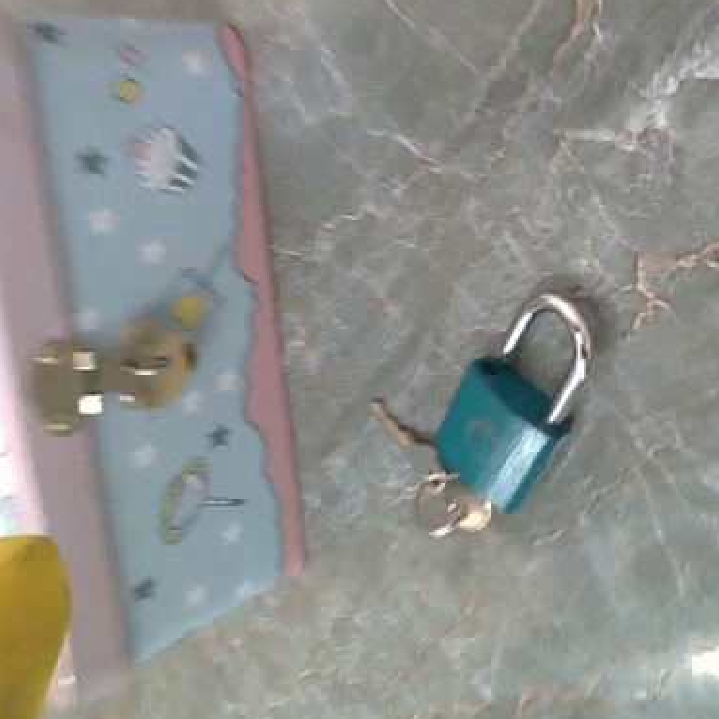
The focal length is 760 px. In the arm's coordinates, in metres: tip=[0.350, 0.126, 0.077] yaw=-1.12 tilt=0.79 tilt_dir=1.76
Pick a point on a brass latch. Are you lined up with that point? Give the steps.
Brass latch: at (101, 368)
Going straight down, the gripper lands at: (685, 416)
Error right in the picture ≈ -0.119 m
Error up in the picture ≈ -0.007 m (measured parallel to the ground, though from here the point appears above the landing spot)
Picture right, in the arm's axes = (cos(yaw), sin(yaw)) = (cos(-1.12), sin(-1.12)) = (0.436, -0.900)
Picture up, in the arm's axes = (-sin(yaw), cos(yaw)) = (0.900, 0.436)
Move = error right × picture right + error up × picture up = -0.119 × (0.436, -0.900) + (-0.007) × (0.900, 0.436) = (-0.058, 0.104) m
Target = tip + move = (0.350, 0.126) + (-0.058, 0.104) = (0.292, 0.230) m
Distance to move = √((-0.058)² + 0.104²) = 0.119 m
Lined up (within 0.02 m)? 0.119 ≥ 0.02, so no
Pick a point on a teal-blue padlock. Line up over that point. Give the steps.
Teal-blue padlock: at (509, 424)
Going straight down, the gripper lands at: (685, 416)
Error right in the picture ≈ -0.032 m
Error up in the picture ≈ -0.008 m
Picture right, in the arm's axes = (cos(yaw), sin(yaw)) = (cos(-1.12), sin(-1.12)) = (0.436, -0.900)
Picture up, in the arm's axes = (-sin(yaw), cos(yaw)) = (0.900, 0.436)
Move = error right × picture right + error up × picture up = -0.032 × (0.436, -0.900) + (-0.008) × (0.900, 0.436) = (-0.021, 0.025) m
Target = tip + move = (0.350, 0.126) + (-0.021, 0.025) = (0.329, 0.151) m
Distance to move = √((-0.021)² + 0.025²) = 0.033 m
Lined up before the move (within 0.02 m)? 0.033 ≥ 0.02, so no
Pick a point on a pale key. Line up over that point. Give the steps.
Pale key: at (462, 509)
Going straight down, the gripper lands at: (685, 416)
Error right in the picture ≈ -0.053 m
Error up in the picture ≈ -0.041 m
Picture right, in the arm's axes = (cos(yaw), sin(yaw)) = (cos(-1.12), sin(-1.12)) = (0.436, -0.900)
Picture up, in the arm's axes = (-sin(yaw), cos(yaw)) = (0.900, 0.436)
Move = error right × picture right + error up × picture up = -0.053 × (0.436, -0.900) + (-0.041) × (0.900, 0.436) = (-0.060, 0.030) m
Target = tip + move = (0.350, 0.126) + (-0.060, 0.030) = (0.290, 0.156) m
Distance to move = √((-0.060)² + 0.030²) = 0.067 m
Lined up before the move (within 0.02 m)? 0.067 ≥ 0.02, so no
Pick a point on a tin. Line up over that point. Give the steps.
Tin: at (130, 414)
Going straight down, the gripper lands at: (685, 416)
Error right in the picture ≈ -0.121 m
Error up in the picture ≈ -0.021 m
Picture right, in the arm's axes = (cos(yaw), sin(yaw)) = (cos(-1.12), sin(-1.12)) = (0.436, -0.900)
Picture up, in the arm's axes = (-sin(yaw), cos(yaw)) = (0.900, 0.436)
Move = error right × picture right + error up × picture up = -0.121 × (0.436, -0.900) + (-0.021) × (0.900, 0.436) = (-0.072, 0.100) m
Target = tip + move = (0.350, 0.126) + (-0.072, 0.100) = (0.278, 0.226) m
Distance to move = √((-0.072)² + 0.100²) = 0.123 m
Lined up before the move (within 0.02 m)? 0.123 ≥ 0.02, so no
